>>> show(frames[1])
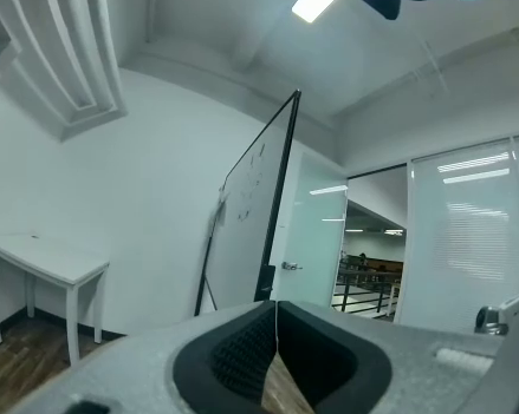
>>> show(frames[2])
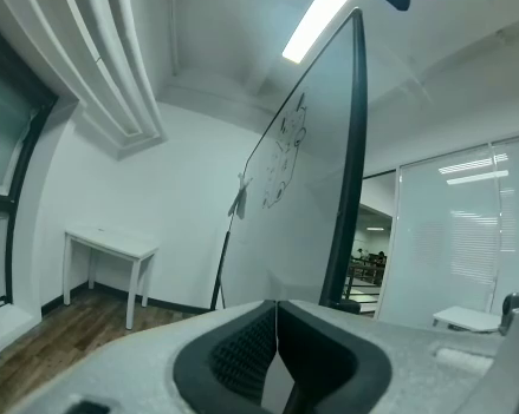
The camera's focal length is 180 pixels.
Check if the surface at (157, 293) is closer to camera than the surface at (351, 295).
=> yes
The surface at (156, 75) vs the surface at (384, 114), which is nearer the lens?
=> the surface at (156, 75)
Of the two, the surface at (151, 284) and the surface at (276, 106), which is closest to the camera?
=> the surface at (151, 284)
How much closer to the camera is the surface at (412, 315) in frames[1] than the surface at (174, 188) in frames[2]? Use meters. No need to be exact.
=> 0.9 m
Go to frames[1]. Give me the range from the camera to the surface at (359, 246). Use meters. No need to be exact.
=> 3.3 m
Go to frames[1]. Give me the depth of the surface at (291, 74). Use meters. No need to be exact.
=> 2.3 m
